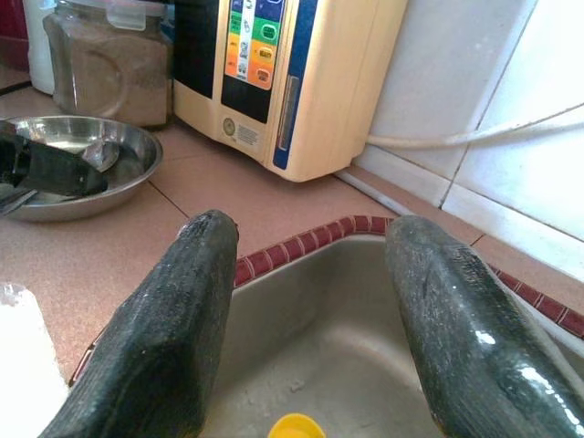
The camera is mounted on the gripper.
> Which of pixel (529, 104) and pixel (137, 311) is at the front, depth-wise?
pixel (137, 311)
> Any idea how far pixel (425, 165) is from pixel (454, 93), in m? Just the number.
0.087
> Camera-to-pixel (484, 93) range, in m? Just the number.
0.379
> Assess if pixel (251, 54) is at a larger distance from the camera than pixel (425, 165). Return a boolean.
False
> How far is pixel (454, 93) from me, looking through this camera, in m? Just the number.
0.400
